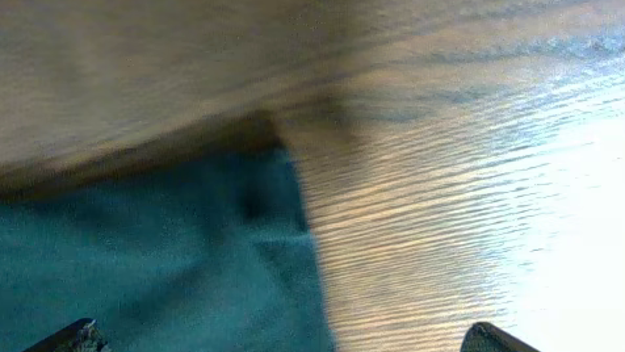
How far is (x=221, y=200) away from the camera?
5.81 inches

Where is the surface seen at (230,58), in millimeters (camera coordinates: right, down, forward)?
(-25, -36, 130)

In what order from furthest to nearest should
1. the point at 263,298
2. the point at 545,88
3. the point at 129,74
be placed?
the point at 263,298 → the point at 129,74 → the point at 545,88

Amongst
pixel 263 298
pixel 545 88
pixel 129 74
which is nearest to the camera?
pixel 545 88

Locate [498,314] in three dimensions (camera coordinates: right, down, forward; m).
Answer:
(0.063, 0.047, 0.148)

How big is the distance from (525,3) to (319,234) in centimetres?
9.0

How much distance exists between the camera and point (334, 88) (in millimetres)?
128

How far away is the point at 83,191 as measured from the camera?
16.1 cm

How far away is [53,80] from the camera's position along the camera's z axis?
14.5 centimetres

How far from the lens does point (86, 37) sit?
0.136m

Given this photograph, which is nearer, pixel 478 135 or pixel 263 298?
pixel 478 135

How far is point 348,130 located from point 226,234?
0.188 ft

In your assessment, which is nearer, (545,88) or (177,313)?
(545,88)

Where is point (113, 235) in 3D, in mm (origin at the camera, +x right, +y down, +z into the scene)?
(-78, 23, 160)

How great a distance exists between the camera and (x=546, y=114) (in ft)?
0.395

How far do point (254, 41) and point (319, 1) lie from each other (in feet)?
0.073

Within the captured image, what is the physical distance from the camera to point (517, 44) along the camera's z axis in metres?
0.115

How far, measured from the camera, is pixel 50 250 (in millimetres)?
172

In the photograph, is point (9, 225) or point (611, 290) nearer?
point (611, 290)

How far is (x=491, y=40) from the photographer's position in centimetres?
11.6

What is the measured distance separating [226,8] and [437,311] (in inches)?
4.82

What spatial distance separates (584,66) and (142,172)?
0.460ft

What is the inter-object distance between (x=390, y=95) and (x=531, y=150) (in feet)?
0.139
